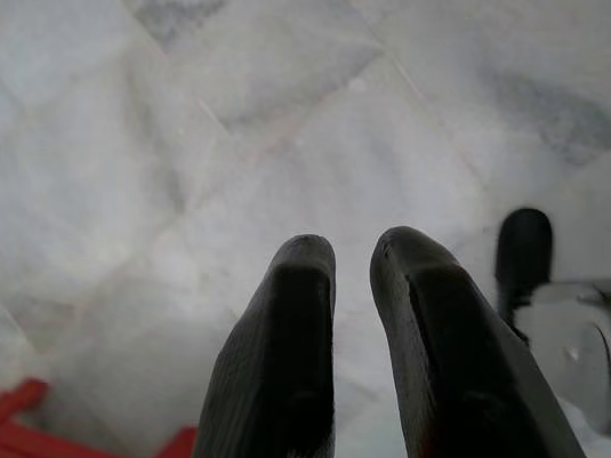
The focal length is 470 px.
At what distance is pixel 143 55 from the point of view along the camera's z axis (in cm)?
72.5

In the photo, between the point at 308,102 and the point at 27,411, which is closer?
the point at 308,102

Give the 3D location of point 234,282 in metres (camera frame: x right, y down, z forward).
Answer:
(-0.108, 0.082, 0.726)

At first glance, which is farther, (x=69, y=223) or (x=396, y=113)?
(x=69, y=223)

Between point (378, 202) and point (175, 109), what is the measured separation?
0.340 m

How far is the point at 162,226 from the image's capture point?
739mm

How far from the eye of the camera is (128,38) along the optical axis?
2.388 ft

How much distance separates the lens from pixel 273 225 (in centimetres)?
70.6

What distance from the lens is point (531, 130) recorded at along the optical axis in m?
0.632

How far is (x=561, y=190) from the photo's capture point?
0.634 m

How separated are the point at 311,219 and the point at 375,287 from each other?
0.600 m

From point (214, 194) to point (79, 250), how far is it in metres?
0.246

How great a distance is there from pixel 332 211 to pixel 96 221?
1.243ft

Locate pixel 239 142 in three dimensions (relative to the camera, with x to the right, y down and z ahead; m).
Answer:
(-0.099, -0.130, 0.705)

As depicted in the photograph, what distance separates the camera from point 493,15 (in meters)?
0.628

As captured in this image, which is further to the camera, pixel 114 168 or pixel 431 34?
pixel 114 168

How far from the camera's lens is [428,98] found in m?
0.652

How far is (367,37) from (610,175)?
385 mm

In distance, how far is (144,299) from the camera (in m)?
0.758

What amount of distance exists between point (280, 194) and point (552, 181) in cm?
38.3

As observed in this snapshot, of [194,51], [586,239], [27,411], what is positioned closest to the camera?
[586,239]

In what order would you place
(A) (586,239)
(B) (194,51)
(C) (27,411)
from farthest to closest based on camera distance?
1. (C) (27,411)
2. (B) (194,51)
3. (A) (586,239)

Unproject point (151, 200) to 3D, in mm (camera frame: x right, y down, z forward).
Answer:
(-239, -45, 739)
